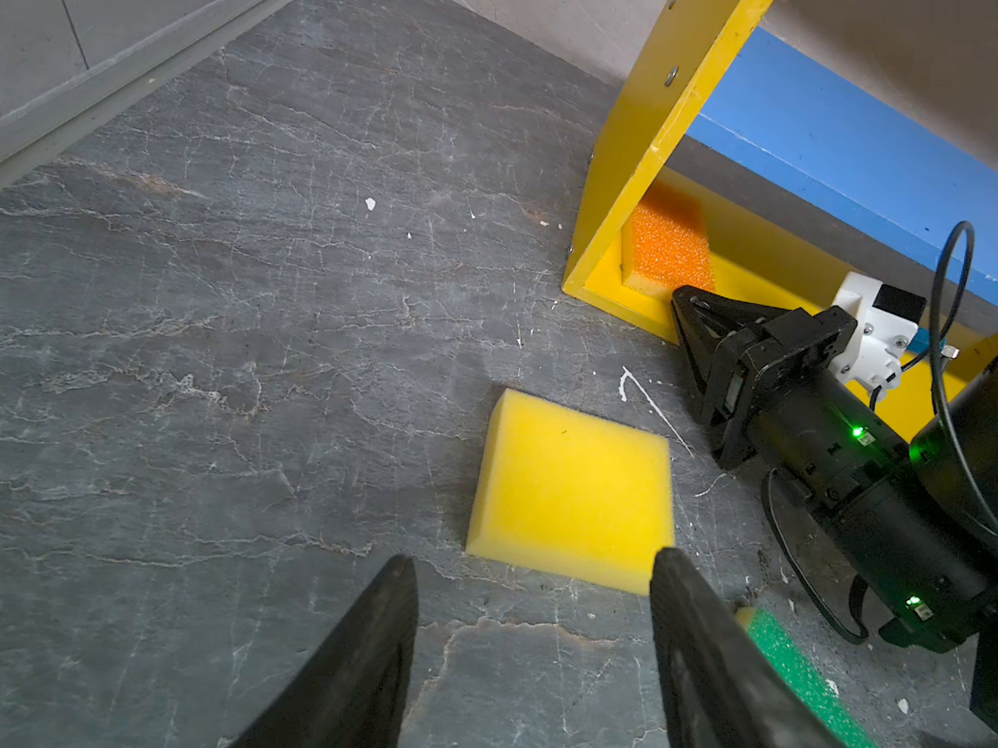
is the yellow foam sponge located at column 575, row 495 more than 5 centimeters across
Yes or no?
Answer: Yes.
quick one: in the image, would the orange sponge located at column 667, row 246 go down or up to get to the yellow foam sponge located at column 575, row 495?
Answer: Down.
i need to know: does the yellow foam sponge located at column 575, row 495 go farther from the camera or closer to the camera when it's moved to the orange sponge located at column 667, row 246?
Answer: Farther.
